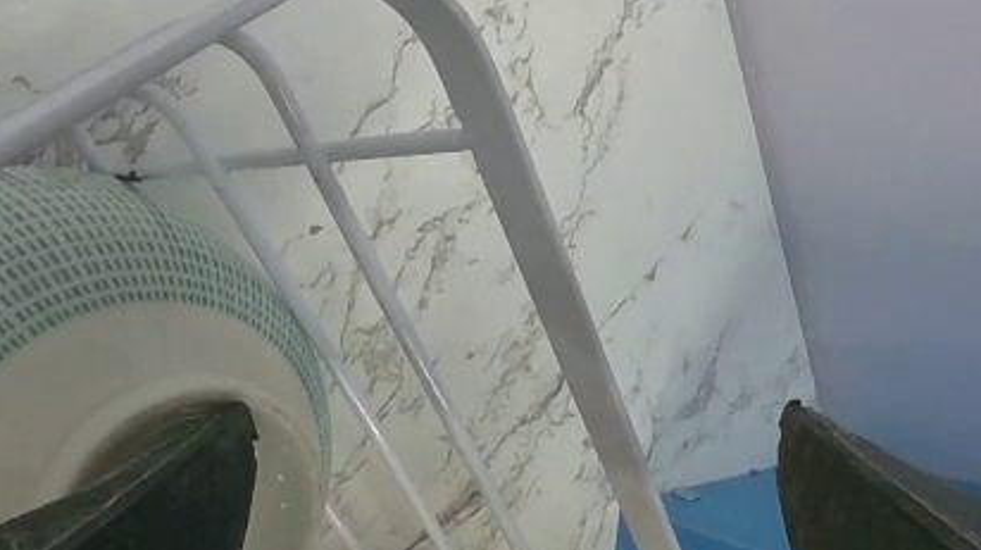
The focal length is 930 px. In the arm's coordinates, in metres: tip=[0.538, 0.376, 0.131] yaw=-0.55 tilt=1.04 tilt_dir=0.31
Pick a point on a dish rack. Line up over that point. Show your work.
Dish rack: pixel (489, 134)
Going straight down, the gripper lands at: (171, 343)
Offset right in the image ≈ -0.009 m, ignoring height (the point only appears right of the landing spot because of the viewpoint)
Offset up in the image ≈ 0.046 m
Image right, in the arm's axes = (cos(yaw), sin(yaw)) = (cos(-0.55), sin(-0.55)) = (0.853, -0.523)
Image up, in the arm's axes = (-sin(yaw), cos(yaw)) = (0.523, 0.853)
Move = offset right * image right + offset up * image up = -0.009 * (0.853, -0.523) + 0.046 * (0.523, 0.853) = (0.016, 0.044) m
Target = tip + move = (0.538, 0.376) + (0.016, 0.044) = (0.554, 0.420) m
Length of the move = sqrt(0.016^2 + 0.044^2) = 0.047 m
Lined up to begin with (within 0.02 m)? 0.047 >= 0.02, so no
